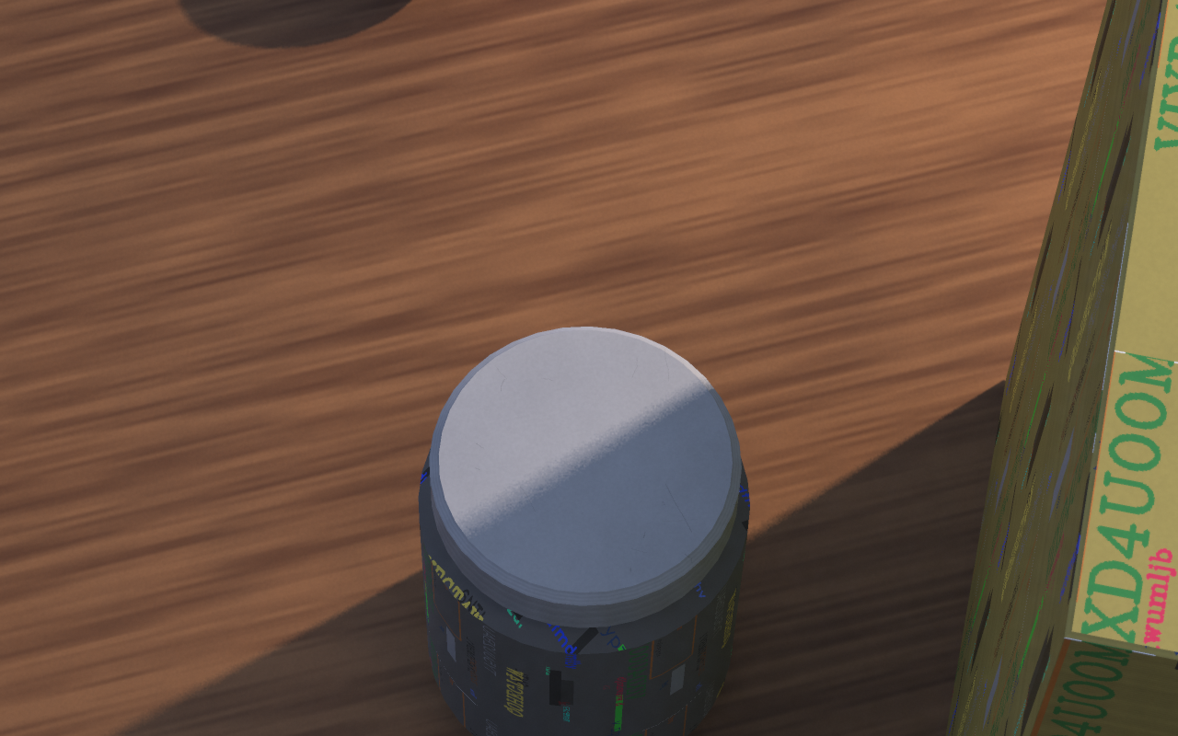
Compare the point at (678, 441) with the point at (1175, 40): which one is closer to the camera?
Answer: Going with the point at (1175, 40).
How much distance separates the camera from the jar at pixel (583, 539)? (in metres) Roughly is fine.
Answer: 0.67 m.
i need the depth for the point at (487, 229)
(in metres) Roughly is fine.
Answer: 0.81 m from the camera.
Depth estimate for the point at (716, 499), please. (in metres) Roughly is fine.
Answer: Depth: 0.67 m.
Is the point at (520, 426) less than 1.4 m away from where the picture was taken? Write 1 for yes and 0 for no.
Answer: 1
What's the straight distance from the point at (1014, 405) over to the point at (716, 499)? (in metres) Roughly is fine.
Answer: That's roughly 0.08 m.
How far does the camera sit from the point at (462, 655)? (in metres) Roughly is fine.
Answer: Close to 0.70 m.
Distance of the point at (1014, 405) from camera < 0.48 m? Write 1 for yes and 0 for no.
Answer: 0
